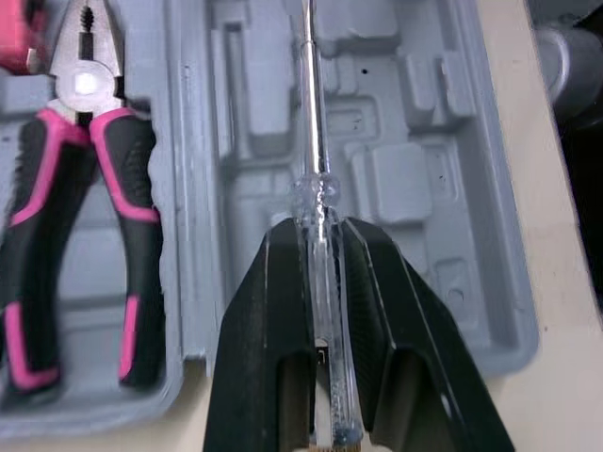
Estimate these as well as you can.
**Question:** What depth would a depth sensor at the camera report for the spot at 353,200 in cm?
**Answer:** Approximately 14.2 cm.

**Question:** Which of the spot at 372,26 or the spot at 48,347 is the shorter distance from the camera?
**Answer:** The spot at 48,347 is closest.

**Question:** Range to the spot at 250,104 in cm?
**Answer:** 14.3 cm from the camera.

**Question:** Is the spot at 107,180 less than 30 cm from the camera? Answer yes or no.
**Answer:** Yes.

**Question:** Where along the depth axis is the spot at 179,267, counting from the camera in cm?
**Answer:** It's roughly 13.3 cm from the lens.

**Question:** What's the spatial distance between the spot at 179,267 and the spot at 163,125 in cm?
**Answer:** roughly 5.4 cm

